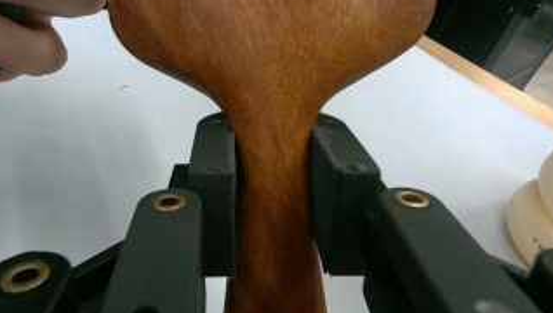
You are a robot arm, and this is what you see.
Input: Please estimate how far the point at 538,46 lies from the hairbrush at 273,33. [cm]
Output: Roughly 202.5cm
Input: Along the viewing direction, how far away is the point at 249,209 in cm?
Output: Roughly 8.9cm
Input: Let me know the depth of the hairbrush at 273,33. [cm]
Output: Roughly 8.4cm
